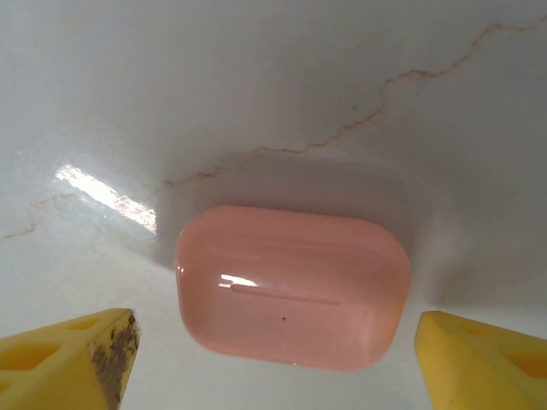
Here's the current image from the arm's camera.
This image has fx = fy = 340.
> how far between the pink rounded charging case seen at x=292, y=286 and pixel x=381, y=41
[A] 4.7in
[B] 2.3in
[B]
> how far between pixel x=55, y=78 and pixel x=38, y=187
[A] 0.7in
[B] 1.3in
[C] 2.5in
[B]
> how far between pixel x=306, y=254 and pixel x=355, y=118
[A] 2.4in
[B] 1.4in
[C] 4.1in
[B]
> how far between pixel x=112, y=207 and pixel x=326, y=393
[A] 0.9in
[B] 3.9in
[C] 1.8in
[B]
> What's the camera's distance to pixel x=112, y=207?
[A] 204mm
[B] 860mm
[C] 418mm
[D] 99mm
[D]
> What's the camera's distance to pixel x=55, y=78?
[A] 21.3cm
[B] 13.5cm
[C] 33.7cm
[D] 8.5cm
[D]
